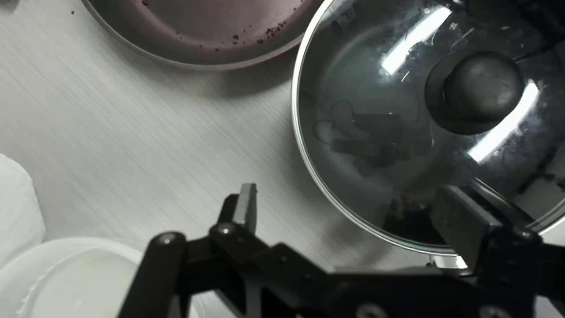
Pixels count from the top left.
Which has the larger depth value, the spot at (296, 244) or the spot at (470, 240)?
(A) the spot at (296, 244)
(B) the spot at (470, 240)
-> A
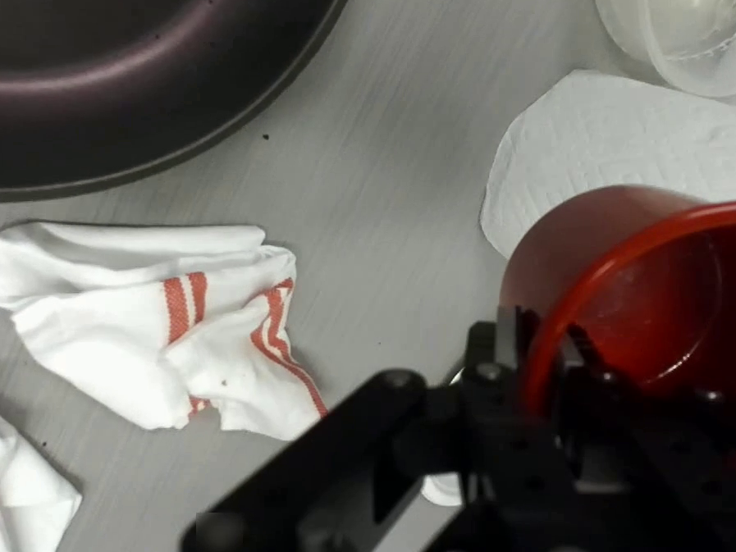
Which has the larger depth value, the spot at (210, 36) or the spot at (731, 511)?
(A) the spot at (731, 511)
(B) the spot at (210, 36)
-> B
